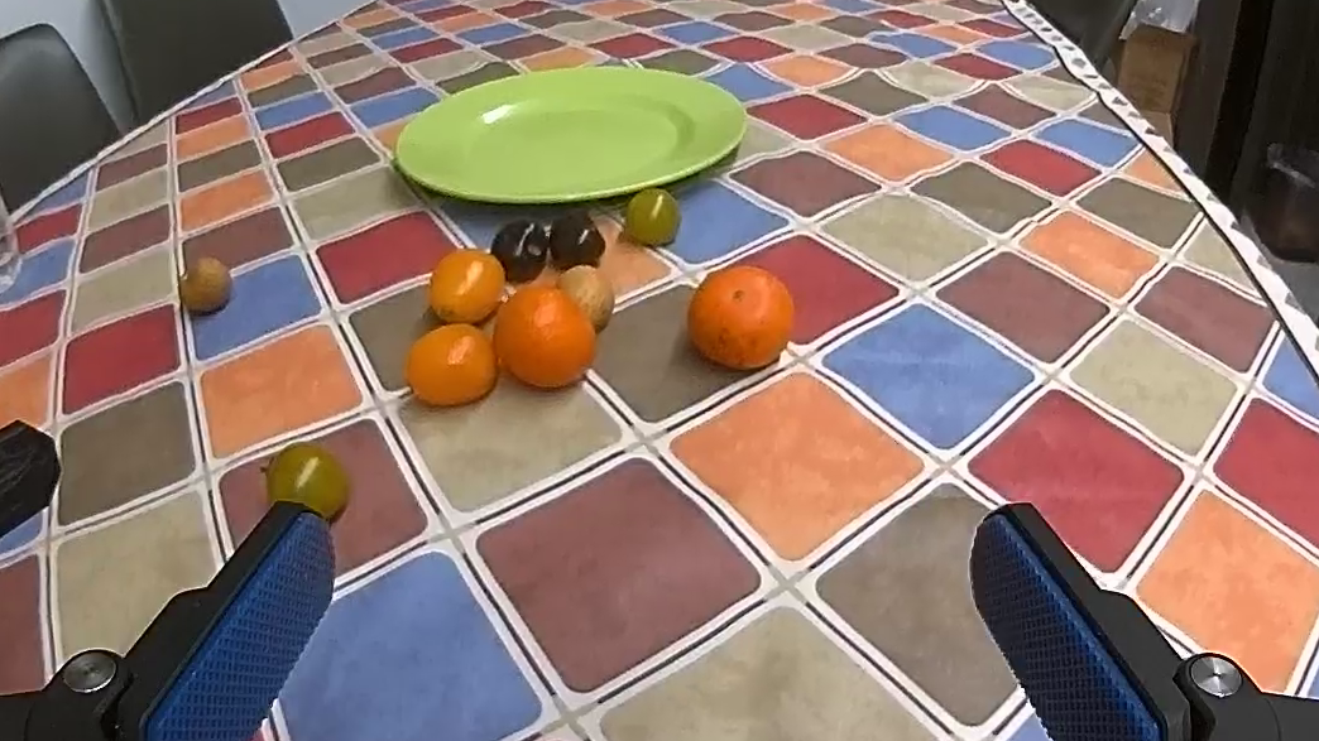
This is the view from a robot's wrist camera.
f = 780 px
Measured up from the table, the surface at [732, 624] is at 0.0in.
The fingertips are 3.8in off the table.
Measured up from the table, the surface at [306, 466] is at 0.9in.
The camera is 7.7in above the table.
